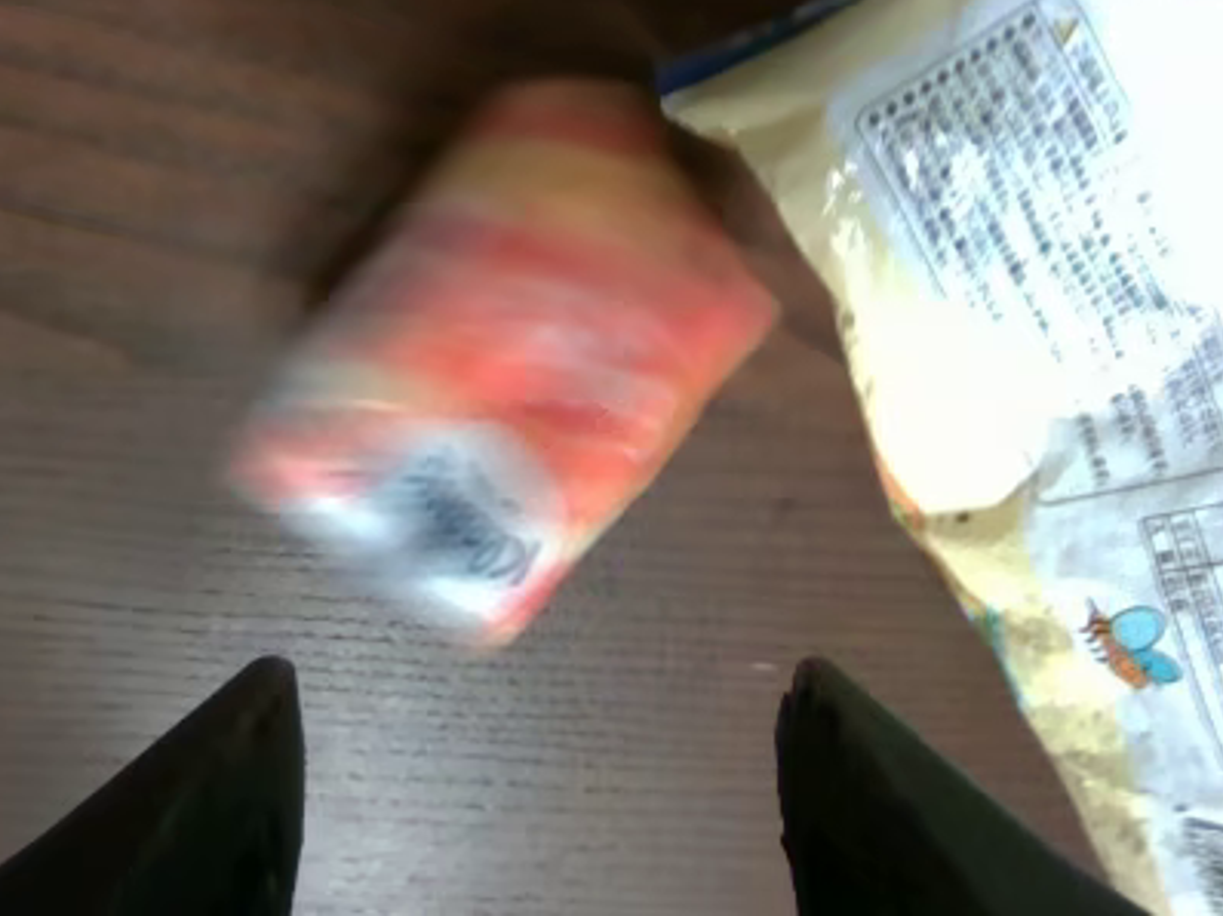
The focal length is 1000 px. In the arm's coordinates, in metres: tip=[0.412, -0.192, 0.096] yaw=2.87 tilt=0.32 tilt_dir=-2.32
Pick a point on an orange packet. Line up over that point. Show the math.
Orange packet: at (508, 367)
Spot straight below the gripper: (471, 534)
Error right in the picture ≈ 0.006 m
Error up in the picture ≈ 0.024 m
Picture right, in the arm's axes = (cos(yaw), sin(yaw)) = (cos(2.87), sin(2.87)) = (-0.963, 0.268)
Picture up, in the arm's axes = (-sin(yaw), cos(yaw)) = (-0.268, -0.963)
Move = error right × picture right + error up × picture up = 0.006 × (-0.963, 0.268) + 0.024 × (-0.268, -0.963) = (-0.012, -0.022) m
New position = tip + move = (0.412, -0.192) + (-0.012, -0.022) = (0.400, -0.214) m
Length of the move = √((-0.012)² + (-0.022)²) = 0.025 m
Lined up before the move (within 0.02 m)? 0.025 ≥ 0.02, so no
